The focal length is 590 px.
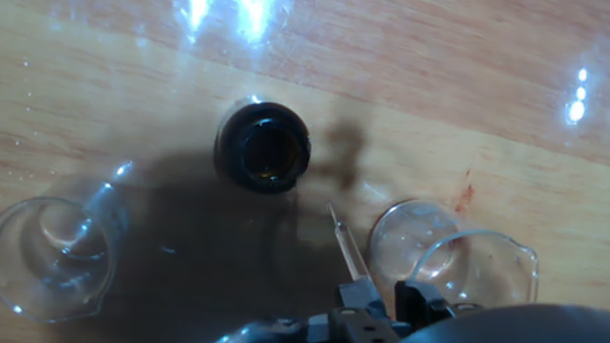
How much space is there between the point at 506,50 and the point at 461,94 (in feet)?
0.151

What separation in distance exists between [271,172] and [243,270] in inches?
5.35

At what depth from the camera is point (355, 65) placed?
0.422 m

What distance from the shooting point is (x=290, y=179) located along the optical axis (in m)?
0.329

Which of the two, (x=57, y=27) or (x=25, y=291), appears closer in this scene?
(x=57, y=27)

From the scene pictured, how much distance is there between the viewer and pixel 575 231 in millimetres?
473

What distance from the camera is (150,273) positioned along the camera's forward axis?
42.5cm

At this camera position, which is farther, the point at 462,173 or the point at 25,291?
the point at 462,173

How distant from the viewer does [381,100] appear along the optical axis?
1.410ft

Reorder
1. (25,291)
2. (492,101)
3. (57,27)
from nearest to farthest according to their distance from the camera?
(57,27) → (25,291) → (492,101)

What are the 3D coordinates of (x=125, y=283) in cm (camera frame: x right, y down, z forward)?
(-13.0, 8.1, 42.3)

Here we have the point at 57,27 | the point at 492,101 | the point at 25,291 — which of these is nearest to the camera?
the point at 57,27

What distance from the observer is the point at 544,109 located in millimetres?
451

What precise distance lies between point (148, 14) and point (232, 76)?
0.225ft

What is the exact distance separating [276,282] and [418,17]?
0.220m

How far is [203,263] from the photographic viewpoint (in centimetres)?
43.0

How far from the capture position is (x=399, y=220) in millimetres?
446

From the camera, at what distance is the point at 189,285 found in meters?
0.432

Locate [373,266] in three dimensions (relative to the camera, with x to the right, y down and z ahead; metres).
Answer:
(0.052, 0.072, 0.449)

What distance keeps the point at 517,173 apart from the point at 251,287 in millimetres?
220

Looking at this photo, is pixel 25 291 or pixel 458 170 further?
pixel 458 170

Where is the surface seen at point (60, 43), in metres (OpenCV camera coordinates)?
(-0.163, -0.085, 0.388)

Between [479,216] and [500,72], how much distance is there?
11.0 centimetres
